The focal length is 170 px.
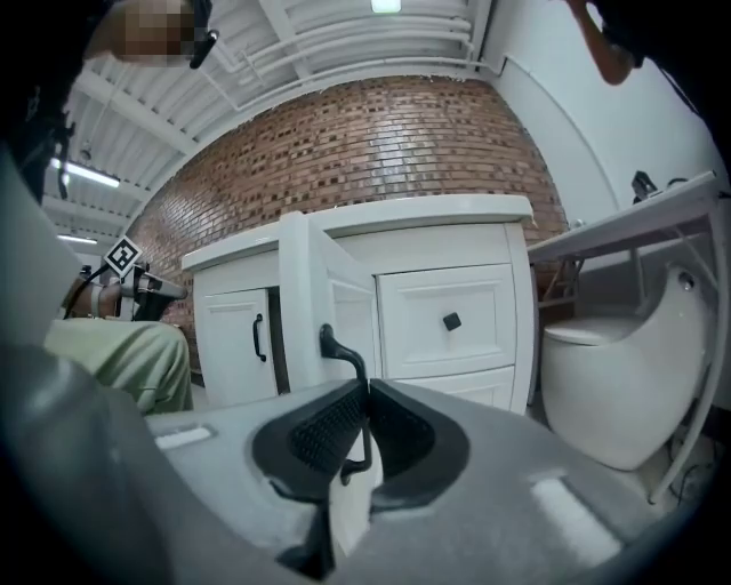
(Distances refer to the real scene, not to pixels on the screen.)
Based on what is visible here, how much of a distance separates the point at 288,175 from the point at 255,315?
1010 millimetres

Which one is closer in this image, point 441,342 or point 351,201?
point 441,342

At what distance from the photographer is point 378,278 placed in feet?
1.158

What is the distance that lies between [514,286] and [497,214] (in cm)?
15.9

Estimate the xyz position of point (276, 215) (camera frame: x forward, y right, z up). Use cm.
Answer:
(93.7, -55.3, 46.9)

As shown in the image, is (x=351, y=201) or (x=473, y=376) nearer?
(x=473, y=376)

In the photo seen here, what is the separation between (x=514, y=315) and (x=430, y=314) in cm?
19.5

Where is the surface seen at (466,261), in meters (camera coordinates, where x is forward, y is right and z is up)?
(0.332, 0.210, 0.065)

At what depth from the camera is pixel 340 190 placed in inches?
35.03

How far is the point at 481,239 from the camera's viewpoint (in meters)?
0.327

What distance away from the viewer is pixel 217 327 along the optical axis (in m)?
0.427

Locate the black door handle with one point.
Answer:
[340, 344]

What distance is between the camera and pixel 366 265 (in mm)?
363

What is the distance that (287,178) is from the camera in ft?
3.096

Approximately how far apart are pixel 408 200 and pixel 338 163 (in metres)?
0.873

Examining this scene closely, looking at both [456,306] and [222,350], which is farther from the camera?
[222,350]

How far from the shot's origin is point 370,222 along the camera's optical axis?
32.9 centimetres

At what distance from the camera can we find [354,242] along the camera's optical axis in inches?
14.45
